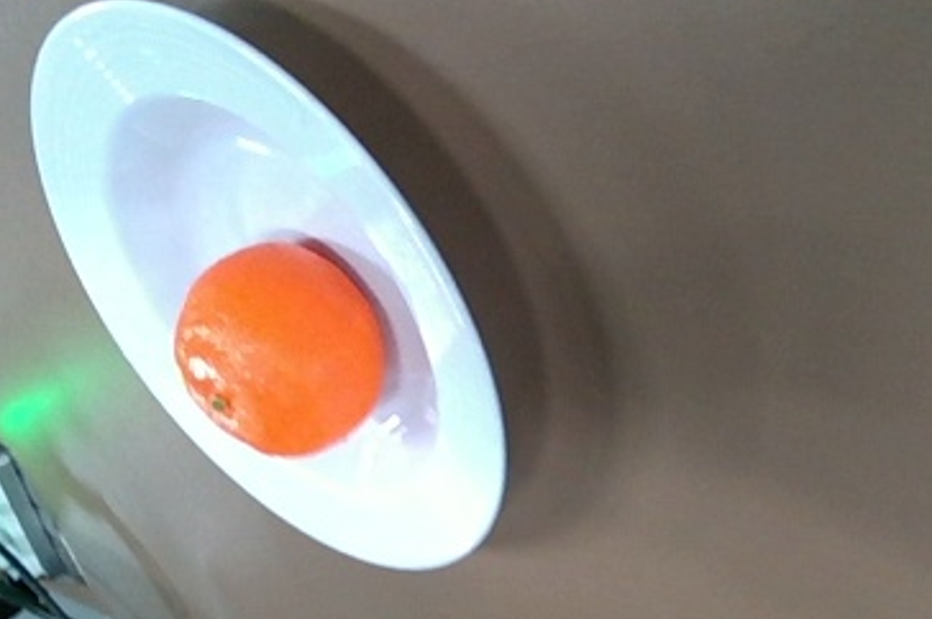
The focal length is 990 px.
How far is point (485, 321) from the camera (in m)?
0.33
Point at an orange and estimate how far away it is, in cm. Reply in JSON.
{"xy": [282, 356], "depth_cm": 32.2}
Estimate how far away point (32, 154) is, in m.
0.45
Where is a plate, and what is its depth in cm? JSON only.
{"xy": [185, 152], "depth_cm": 34.4}
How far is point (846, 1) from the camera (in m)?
0.20
